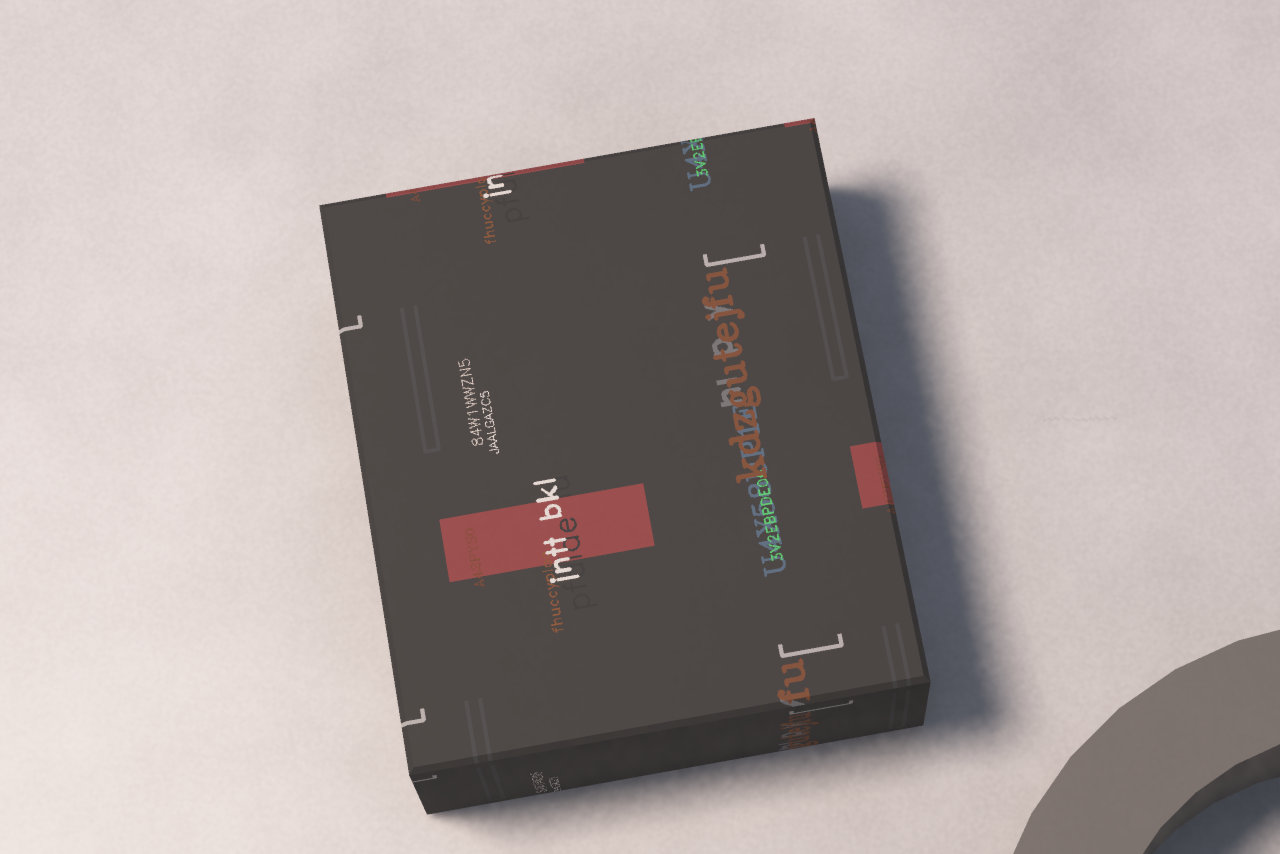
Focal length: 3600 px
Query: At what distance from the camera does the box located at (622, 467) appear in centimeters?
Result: ~48.3 centimeters
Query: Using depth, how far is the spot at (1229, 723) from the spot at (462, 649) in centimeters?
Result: ~10.1 centimeters
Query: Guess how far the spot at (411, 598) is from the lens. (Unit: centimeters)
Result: ~47.8 centimeters
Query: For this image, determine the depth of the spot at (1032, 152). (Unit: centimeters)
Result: ~52.3 centimeters
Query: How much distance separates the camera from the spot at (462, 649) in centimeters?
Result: ~47.6 centimeters
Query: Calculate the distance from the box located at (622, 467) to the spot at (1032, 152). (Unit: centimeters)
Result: ~8.5 centimeters
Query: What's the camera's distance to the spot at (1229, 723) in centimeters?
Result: ~47.2 centimeters
